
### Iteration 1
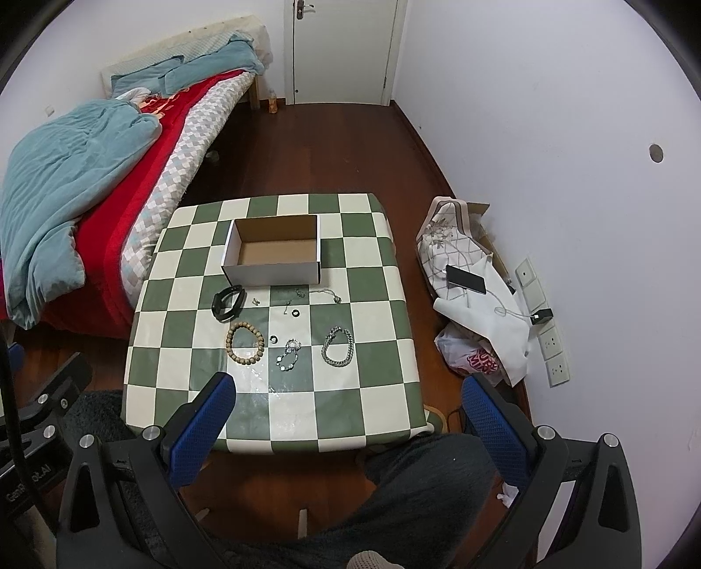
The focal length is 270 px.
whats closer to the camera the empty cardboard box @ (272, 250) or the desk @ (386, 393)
The desk.

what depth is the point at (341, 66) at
167.2 centimetres.

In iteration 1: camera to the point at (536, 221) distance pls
73.6 centimetres.


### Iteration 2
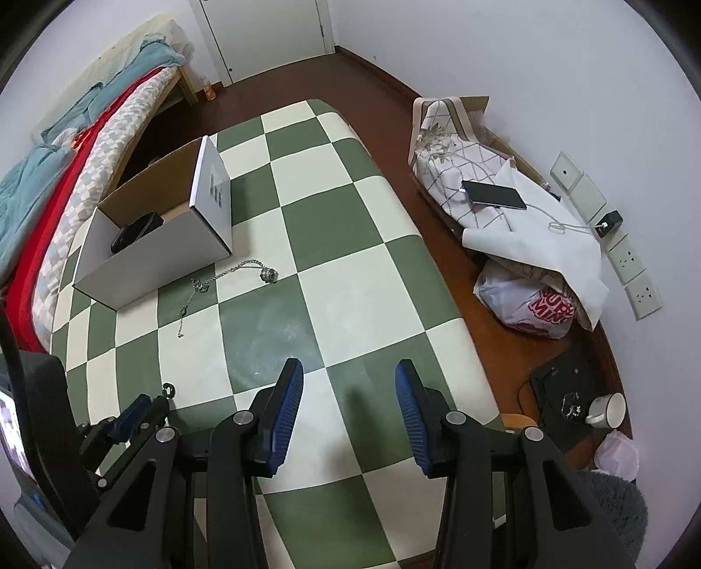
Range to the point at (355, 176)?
25.9 centimetres.

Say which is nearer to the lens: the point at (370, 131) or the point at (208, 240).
The point at (208, 240).

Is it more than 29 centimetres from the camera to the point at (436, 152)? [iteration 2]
Yes.

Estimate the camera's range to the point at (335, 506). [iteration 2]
14.8 centimetres.

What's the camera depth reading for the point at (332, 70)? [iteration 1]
169.7 centimetres.

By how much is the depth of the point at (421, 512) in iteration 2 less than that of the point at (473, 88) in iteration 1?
74.1 centimetres.

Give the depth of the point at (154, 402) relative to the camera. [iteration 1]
37.9 centimetres.

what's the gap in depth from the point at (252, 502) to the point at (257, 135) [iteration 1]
98.6 centimetres.

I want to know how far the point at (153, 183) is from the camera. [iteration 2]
23.7 centimetres.

